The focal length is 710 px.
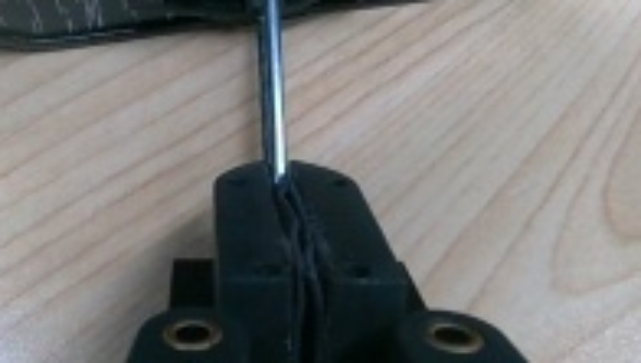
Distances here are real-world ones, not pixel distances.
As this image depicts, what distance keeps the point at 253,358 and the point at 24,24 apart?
8.1 cm

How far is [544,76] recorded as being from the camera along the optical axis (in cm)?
14.1

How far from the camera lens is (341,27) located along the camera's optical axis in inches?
5.59

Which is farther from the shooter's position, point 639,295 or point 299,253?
point 639,295

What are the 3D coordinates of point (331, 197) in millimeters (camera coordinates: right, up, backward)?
(1, -2, -90)

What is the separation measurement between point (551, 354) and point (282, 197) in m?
0.049

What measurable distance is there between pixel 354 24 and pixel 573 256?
0.193ft

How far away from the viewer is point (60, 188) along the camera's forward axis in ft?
0.381

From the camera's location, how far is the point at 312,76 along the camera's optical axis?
0.135 metres

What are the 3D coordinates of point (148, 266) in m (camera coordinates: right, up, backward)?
(-0.028, -0.014, -0.111)

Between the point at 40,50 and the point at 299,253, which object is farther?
the point at 40,50

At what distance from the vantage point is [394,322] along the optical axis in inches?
2.97

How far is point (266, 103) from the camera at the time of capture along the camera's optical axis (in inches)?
4.03

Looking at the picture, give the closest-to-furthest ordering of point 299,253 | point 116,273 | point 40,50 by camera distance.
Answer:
1. point 299,253
2. point 116,273
3. point 40,50

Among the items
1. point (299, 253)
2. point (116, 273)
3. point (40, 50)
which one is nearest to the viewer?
point (299, 253)

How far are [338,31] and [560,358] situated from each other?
71 millimetres

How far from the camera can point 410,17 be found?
0.477ft

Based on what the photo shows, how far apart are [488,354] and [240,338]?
24 mm

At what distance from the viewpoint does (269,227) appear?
0.084 metres

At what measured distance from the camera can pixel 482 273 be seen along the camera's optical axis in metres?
0.117

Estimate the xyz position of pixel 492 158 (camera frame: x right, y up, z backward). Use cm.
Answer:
(2.9, 0.4, -12.9)
